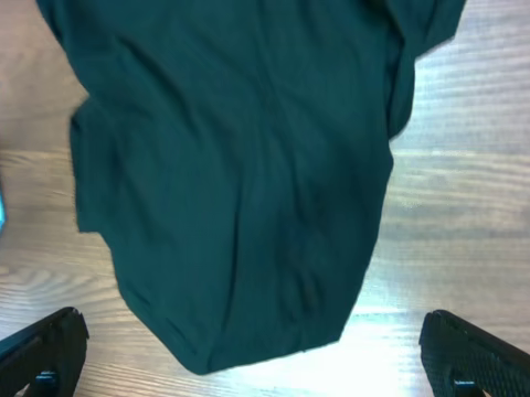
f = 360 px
Along the tool axis, the black fabric at pixel (242,114) sits beyond the tool tip by 0.310 metres.
Laterally, the black fabric at pixel (242,114) lies away from the gripper tips by 0.014 metres left.
